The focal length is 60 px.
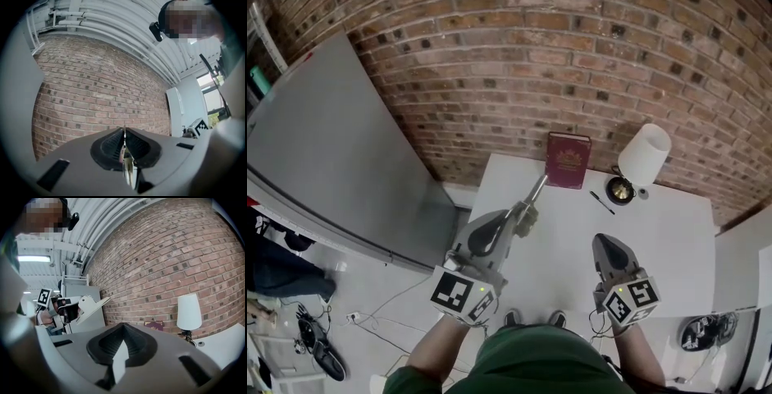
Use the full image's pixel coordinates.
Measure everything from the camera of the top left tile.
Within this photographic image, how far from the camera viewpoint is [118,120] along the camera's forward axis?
0.57 metres

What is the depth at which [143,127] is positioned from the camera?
0.69 m

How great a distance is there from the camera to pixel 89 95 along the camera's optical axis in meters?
0.49

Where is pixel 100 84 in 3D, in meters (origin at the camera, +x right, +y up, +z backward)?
(-0.238, 0.148, -0.578)

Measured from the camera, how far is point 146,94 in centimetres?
91.8

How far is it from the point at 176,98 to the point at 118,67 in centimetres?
138.2

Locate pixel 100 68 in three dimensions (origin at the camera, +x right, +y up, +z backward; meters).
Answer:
(-0.273, 0.365, -0.627)

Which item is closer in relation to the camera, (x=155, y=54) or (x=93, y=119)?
(x=93, y=119)

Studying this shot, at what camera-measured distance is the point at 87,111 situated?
447 mm

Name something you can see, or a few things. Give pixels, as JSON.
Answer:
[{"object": "clip", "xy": [126, 165]}]

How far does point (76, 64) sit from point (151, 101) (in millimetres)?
1201

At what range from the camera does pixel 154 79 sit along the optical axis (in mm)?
1244

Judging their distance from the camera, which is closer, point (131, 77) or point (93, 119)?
point (93, 119)

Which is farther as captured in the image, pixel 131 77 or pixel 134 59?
pixel 134 59

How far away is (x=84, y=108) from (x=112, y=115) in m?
0.26

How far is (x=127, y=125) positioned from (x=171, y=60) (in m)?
1.77

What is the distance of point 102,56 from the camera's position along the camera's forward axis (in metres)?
0.70

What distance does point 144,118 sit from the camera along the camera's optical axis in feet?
2.44
